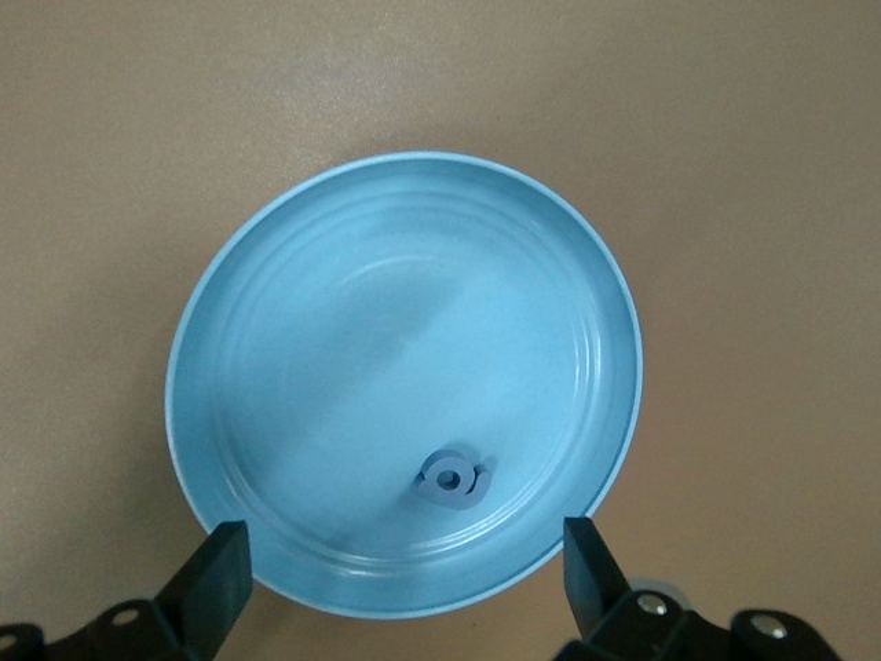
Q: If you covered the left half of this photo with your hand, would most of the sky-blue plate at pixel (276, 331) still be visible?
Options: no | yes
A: no
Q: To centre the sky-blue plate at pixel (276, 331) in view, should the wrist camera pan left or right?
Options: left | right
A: left
